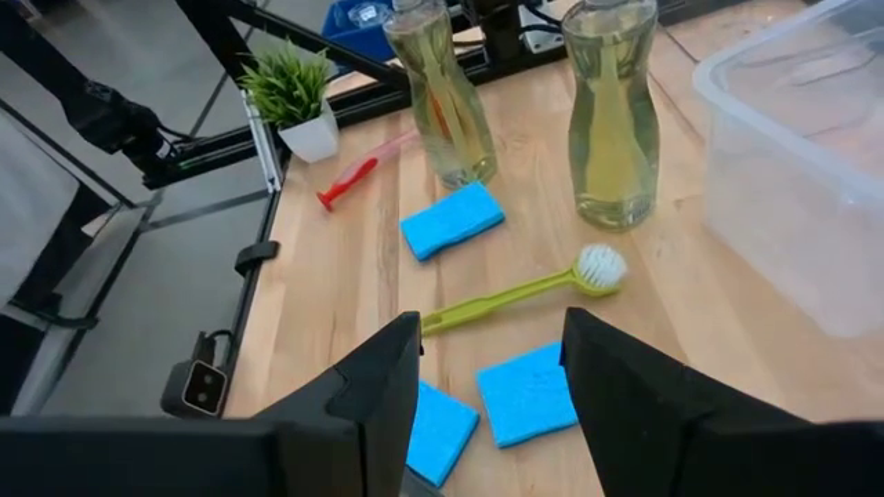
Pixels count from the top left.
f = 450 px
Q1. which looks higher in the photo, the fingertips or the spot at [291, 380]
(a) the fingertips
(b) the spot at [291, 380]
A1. a

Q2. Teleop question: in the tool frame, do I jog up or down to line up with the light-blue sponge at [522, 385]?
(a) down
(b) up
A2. a

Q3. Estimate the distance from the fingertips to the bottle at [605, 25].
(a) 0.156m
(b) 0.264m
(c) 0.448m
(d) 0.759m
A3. b

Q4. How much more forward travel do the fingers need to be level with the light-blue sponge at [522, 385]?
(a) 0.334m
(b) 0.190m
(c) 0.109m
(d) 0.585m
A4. b

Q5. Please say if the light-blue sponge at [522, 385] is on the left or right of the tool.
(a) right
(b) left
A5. a

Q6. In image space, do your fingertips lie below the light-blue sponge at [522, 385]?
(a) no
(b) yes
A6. a

